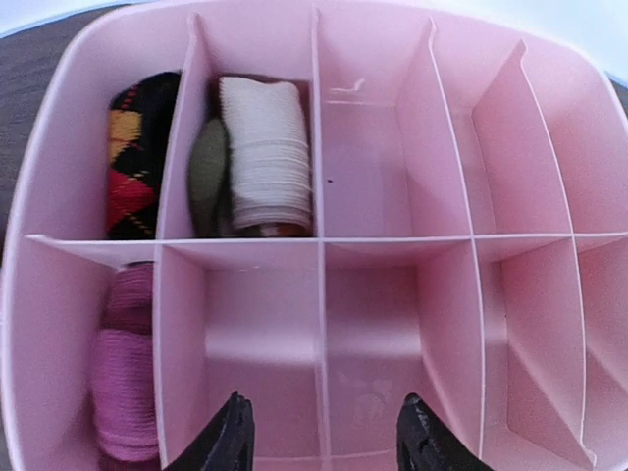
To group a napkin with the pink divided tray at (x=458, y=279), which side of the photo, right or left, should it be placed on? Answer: right
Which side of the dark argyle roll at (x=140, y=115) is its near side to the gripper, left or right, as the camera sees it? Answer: right
